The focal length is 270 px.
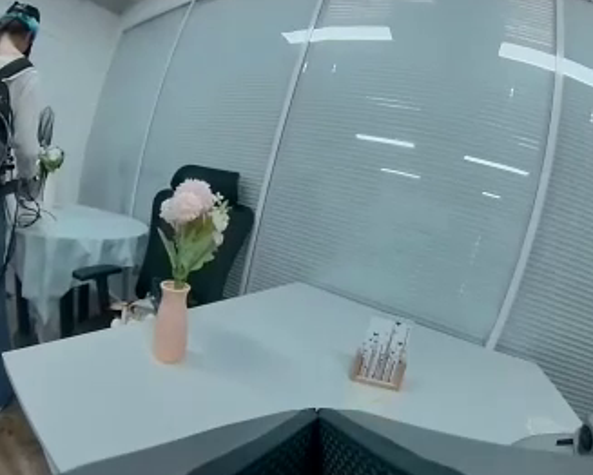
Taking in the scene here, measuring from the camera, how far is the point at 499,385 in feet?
1.79

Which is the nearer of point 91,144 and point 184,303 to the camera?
point 184,303

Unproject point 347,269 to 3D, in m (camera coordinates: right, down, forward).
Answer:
(0.213, 0.132, 1.132)

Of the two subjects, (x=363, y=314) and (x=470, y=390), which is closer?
(x=470, y=390)

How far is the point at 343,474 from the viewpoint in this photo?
6.9cm

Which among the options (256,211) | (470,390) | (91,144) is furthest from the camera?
(91,144)

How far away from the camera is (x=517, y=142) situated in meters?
0.83

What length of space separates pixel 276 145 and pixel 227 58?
0.77 meters

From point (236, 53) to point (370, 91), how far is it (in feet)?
3.03

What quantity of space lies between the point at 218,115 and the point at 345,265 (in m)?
1.15

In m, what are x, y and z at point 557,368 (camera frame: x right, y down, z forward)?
(0.988, 0.479, 0.699)

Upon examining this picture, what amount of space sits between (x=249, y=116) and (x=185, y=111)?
57.6cm

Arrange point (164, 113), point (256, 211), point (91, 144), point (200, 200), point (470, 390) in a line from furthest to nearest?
point (91, 144), point (164, 113), point (256, 211), point (470, 390), point (200, 200)

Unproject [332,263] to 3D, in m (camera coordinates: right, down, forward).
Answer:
(0.155, 0.112, 1.165)

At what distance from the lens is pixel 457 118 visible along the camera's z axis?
945mm

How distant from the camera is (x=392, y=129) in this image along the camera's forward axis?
1.07m

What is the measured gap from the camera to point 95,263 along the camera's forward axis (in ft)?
3.72

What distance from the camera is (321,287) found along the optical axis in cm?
118.4

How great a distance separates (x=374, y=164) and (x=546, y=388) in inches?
40.06

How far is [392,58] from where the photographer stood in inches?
42.45

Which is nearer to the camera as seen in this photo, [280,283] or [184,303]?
[184,303]

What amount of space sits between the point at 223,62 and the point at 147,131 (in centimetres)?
79.5

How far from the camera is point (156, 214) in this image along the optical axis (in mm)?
1372
